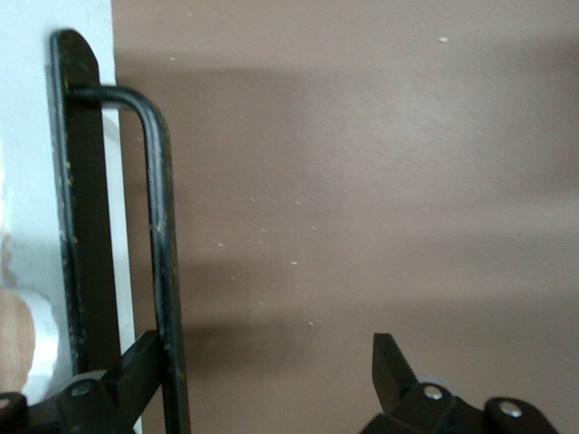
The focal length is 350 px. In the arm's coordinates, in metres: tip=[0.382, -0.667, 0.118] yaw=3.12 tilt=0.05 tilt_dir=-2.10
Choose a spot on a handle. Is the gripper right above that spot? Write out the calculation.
Handle: at (161, 253)
Where the gripper would land: (276, 289)
Gap right in the picture: about -0.038 m
Gap up in the picture: about 0.052 m
Picture right, in the arm's axes = (cos(yaw), sin(yaw)) = (cos(3.12), sin(3.12)) = (-1.000, 0.022)
Picture up, in the arm's axes = (-sin(yaw), cos(yaw)) = (-0.022, -1.000)
Move = gap right * picture right + gap up * picture up = -0.038 * (-1.000, 0.022) + 0.052 * (-0.022, -1.000) = (0.037, -0.053) m
New position = tip + move = (0.382, -0.667) + (0.037, -0.053) = (0.419, -0.720) m
Distance to move = sqrt(0.037^2 + (-0.053)^2) = 0.065 m
Lined up (within 0.02 m)? 0.065 >= 0.02, so no
